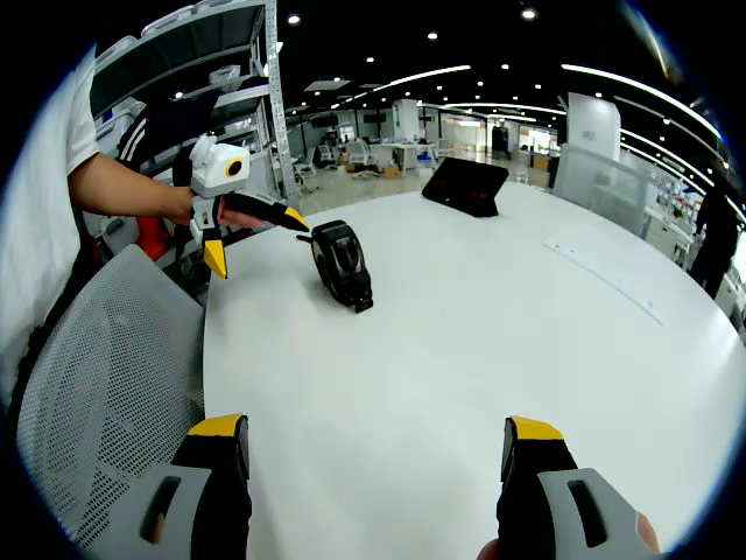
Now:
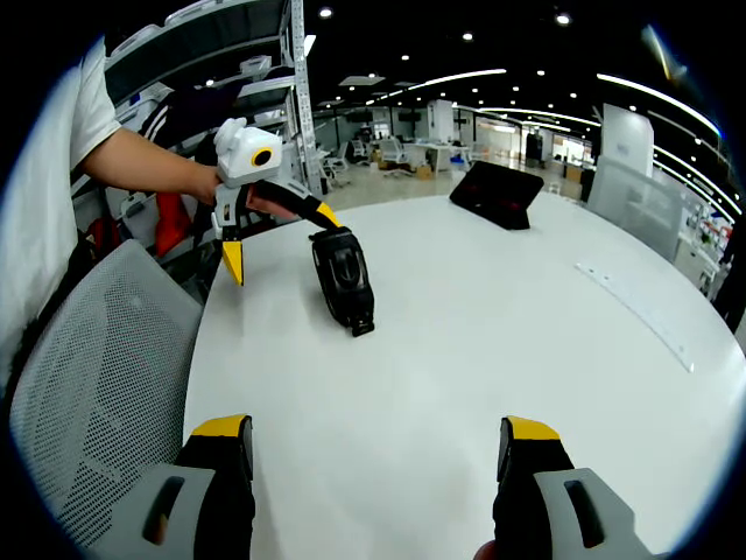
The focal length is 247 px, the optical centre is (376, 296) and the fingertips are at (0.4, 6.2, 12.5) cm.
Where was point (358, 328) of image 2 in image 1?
[360, 304]
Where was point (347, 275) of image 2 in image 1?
[349, 259]
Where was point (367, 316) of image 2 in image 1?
[366, 294]
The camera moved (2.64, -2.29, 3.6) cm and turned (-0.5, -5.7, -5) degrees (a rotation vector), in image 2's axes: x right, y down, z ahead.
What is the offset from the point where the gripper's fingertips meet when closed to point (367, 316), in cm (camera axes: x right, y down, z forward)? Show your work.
Same point in image 1: (366, 294)
Lens distortion: small
Corrected for the turn = (366, 294) rotated by (0.5, 5.7, 5) degrees = (391, 292)
Parallax in x = 391 - 367 = 24 px
Pixels from centre = 391 - 376 = 15 px
Depth = (focal length * move right - pixels from centre * move ahead) / parallax = (247 * 2.64 - 15 * 3.6) / 24 = (652.08 - 54) / 24 = 598.08 / 24 = 24.9 cm
Right of the camera = (x - centre x) * depth / focal length = (367 - 376) * 24.9 / 247 = -0.9 cm
Down from the camera = (y - centre y) * depth / focal length = (316 - 296) * 24.9 / 247 = 2.0 cm
Offset = (right, down, depth) - fingertips = (-0.9, 2.0, 24.9) - (0.4, 6.2, 12.5) = (-1.3, -4.2, 12.4) cm
Between the fingers? no
